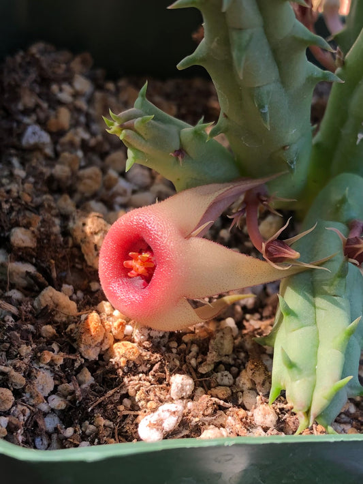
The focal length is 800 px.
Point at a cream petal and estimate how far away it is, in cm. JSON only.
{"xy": [203, 204], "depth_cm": 12.9}
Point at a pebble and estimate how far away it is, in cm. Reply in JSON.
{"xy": [89, 235], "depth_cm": 15.2}
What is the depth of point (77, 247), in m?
0.154
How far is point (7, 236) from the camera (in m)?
0.150
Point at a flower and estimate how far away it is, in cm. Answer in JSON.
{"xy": [177, 258], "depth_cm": 12.3}
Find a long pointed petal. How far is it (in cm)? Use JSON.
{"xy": [225, 269], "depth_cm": 12.5}
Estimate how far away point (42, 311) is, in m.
0.139
